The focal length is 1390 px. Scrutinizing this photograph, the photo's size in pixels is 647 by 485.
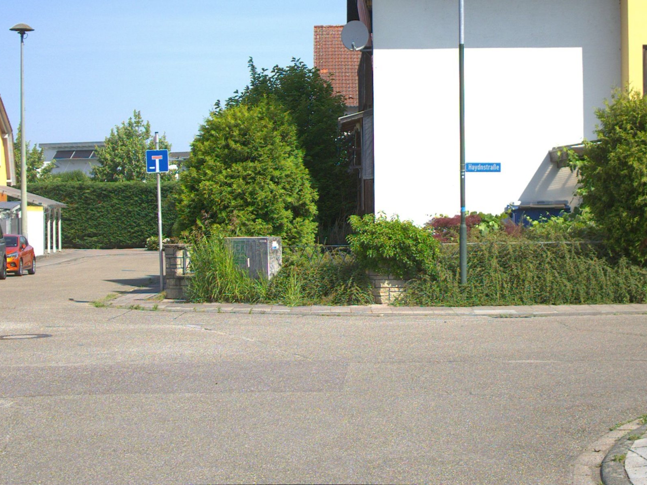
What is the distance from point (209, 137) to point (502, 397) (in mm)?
25956

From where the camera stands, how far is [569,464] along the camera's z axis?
8.62 meters

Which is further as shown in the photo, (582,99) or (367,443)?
(582,99)

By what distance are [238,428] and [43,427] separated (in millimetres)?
1406

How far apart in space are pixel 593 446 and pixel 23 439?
3825 millimetres

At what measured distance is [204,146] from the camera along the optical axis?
1187 inches

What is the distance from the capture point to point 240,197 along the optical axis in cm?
2889

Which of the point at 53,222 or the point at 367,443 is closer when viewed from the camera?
the point at 367,443

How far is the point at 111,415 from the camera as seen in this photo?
34.0ft

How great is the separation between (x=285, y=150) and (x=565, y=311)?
32.7 feet

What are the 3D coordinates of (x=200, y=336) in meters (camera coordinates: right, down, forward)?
(-1.53, 1.16, 17.20)

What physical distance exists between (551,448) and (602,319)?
10.4m

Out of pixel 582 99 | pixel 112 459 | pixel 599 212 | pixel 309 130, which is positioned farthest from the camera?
pixel 309 130

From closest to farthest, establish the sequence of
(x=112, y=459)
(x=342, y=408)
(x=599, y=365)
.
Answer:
(x=112, y=459) → (x=342, y=408) → (x=599, y=365)

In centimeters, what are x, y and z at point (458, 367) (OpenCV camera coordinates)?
(129, 119, 1325)

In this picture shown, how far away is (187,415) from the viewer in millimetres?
10421

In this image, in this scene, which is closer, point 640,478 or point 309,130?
point 640,478

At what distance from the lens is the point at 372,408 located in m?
10.6

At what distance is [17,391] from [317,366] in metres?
2.93

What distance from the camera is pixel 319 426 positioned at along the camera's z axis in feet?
32.3

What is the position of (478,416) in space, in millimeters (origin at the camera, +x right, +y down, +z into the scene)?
(1156, 1285, 10345)

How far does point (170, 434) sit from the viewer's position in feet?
31.1

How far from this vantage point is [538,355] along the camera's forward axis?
14233mm
